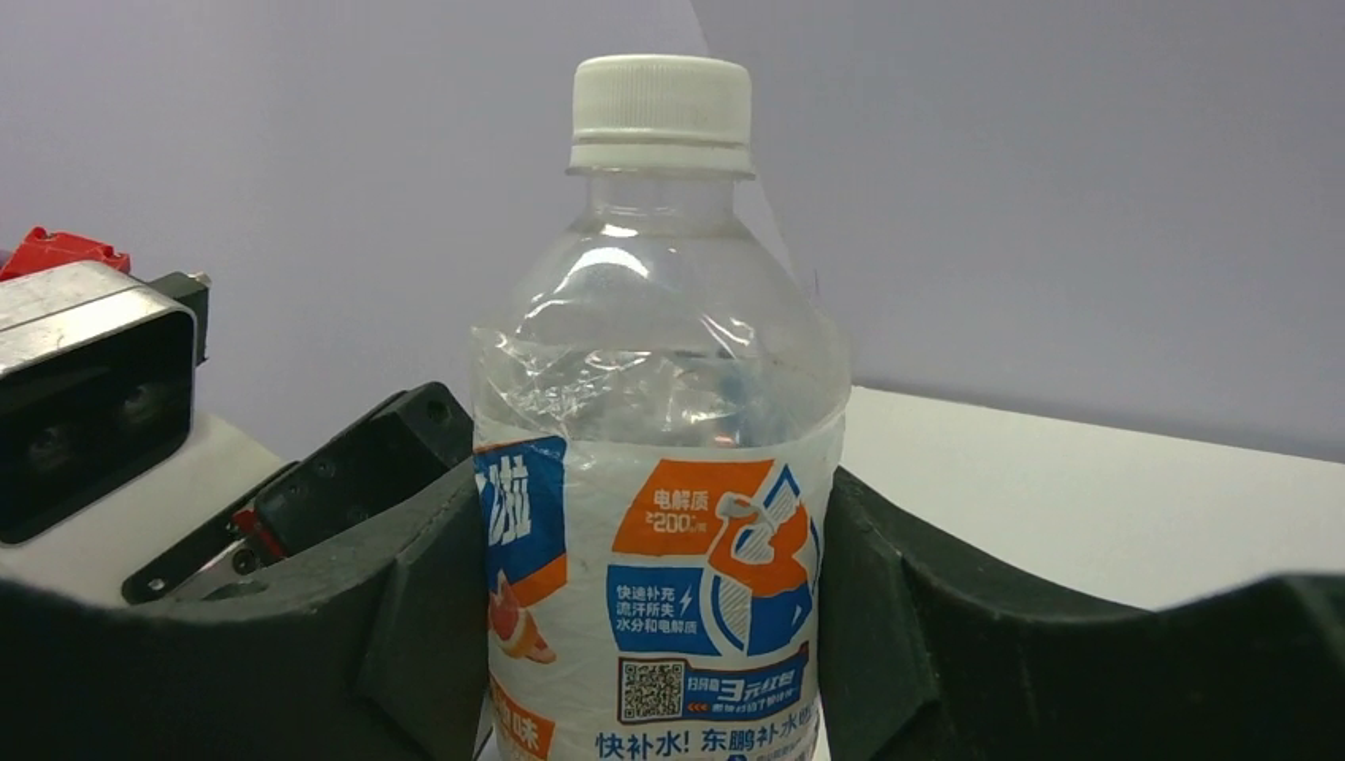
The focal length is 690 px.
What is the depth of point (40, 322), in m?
0.12
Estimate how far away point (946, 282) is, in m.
0.73
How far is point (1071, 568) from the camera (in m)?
0.59
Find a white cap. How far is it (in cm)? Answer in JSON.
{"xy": [660, 103], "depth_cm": 10.5}
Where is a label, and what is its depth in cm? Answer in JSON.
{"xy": [655, 543], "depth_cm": 9.9}
